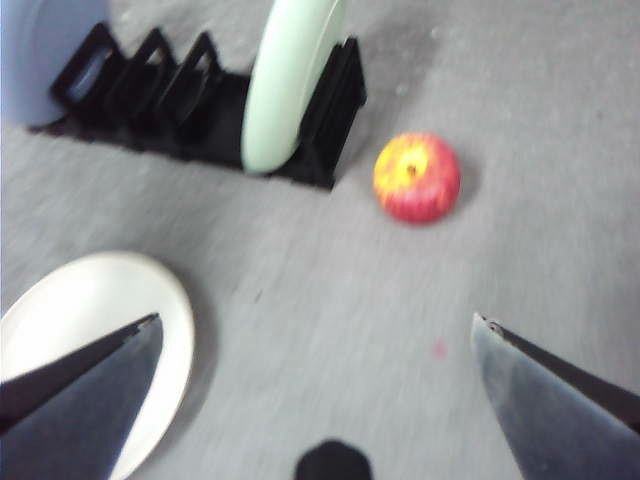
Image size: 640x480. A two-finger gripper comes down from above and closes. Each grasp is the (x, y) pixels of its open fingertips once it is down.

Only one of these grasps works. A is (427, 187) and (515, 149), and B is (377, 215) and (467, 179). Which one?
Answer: B

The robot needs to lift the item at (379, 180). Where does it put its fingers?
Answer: [[370, 174], [468, 189]]

